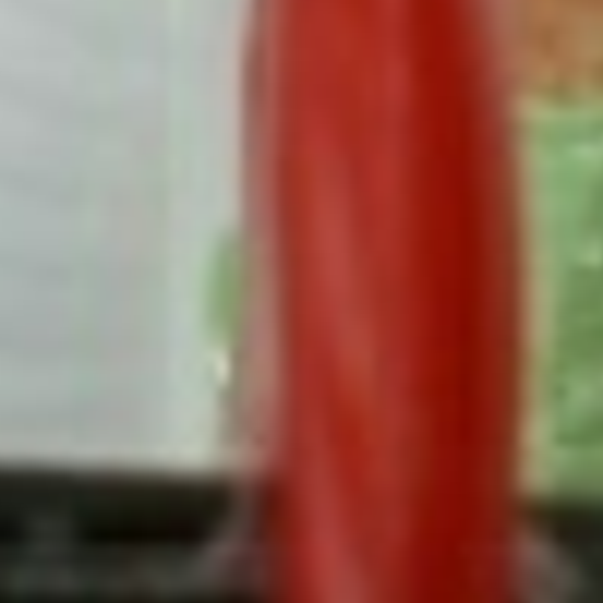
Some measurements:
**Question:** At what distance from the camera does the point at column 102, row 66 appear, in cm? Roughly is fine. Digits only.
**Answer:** 16

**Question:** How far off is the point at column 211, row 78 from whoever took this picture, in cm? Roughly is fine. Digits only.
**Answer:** 16

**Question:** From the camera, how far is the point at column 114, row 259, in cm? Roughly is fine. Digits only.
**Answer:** 17

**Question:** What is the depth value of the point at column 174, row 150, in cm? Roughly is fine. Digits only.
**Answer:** 16

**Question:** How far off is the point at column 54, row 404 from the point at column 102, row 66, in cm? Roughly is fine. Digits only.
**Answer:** 3

